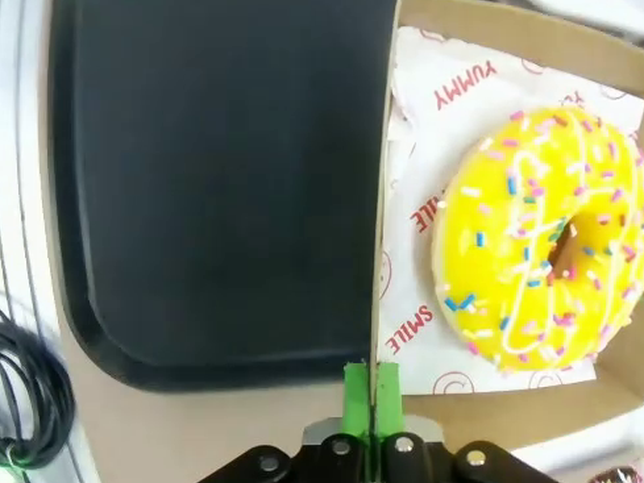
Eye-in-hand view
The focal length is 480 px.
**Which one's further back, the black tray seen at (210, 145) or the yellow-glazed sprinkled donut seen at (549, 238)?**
The black tray

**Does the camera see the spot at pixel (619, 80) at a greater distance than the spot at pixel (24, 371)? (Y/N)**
N

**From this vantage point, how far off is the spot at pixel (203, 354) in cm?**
About 27.6 cm

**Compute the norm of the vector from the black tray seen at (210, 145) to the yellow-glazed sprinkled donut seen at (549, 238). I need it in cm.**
About 19.5 cm

